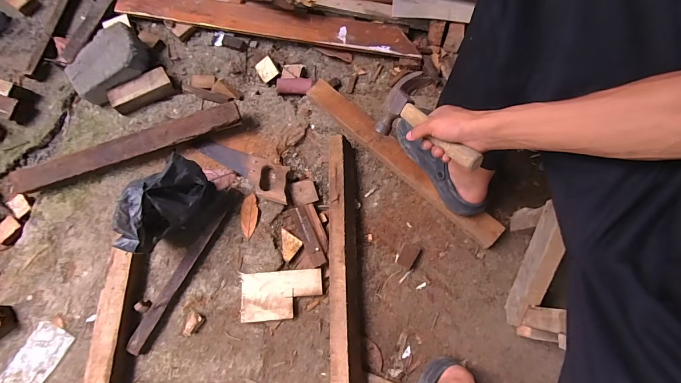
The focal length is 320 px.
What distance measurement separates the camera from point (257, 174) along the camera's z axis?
775 millimetres

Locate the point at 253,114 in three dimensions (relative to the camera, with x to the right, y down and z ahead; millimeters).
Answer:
(-229, -203, 857)

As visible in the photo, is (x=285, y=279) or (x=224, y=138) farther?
(x=224, y=138)

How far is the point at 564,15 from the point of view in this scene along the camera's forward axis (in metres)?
0.383

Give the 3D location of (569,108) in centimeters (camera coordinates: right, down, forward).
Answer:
(26.6, -9.6, 37.6)

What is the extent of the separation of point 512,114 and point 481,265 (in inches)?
16.85

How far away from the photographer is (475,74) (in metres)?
0.528

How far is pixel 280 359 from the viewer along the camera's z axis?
0.693 metres

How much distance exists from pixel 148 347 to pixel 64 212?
15.73 inches

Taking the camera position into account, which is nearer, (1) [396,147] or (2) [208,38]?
(1) [396,147]

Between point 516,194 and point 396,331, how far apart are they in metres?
0.429

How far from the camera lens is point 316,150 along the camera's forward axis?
0.836 m

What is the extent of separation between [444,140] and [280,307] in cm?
48.9

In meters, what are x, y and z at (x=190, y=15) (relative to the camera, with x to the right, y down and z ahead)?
(-0.417, -0.489, 0.902)

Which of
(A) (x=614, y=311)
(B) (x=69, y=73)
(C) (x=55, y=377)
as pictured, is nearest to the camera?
(A) (x=614, y=311)

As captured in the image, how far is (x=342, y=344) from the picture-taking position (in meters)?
0.622

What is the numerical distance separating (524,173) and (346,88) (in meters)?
0.497

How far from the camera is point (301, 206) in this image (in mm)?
768

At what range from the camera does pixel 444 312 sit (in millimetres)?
721

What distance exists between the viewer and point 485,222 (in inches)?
28.26

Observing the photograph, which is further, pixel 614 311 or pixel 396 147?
pixel 396 147

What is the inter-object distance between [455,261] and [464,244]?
4.4 centimetres

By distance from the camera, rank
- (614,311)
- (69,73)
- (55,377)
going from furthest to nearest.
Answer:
1. (69,73)
2. (55,377)
3. (614,311)
